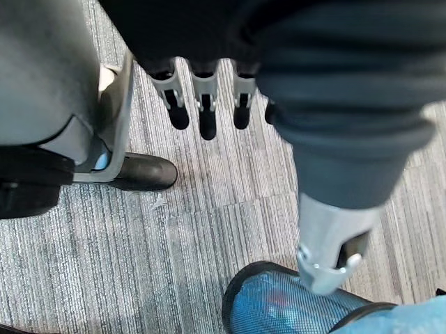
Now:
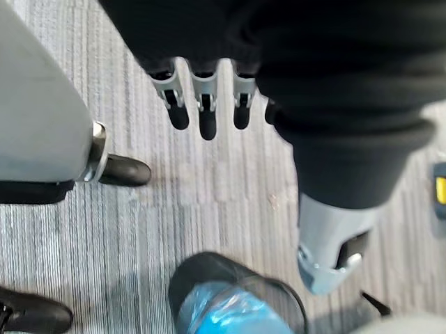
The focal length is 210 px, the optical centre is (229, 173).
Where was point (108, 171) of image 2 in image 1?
[126, 173]
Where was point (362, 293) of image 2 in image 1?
[437, 290]
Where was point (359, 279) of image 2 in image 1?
[432, 273]
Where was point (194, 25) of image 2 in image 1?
on the gripper
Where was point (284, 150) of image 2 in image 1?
hidden
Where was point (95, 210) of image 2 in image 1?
[117, 223]
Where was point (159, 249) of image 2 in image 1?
[198, 263]
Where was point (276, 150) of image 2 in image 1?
hidden
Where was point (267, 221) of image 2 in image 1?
hidden
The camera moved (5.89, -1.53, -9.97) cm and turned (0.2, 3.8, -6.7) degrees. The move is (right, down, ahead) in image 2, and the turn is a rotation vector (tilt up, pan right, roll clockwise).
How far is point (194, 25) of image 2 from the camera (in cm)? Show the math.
Match in image 1: it moves with the camera, so can't triangulate
Estimated depth ≈ 5.7 cm
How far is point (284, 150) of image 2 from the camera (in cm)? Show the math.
Match in image 1: hidden, so can't triangulate
Estimated depth ≈ 67.0 cm
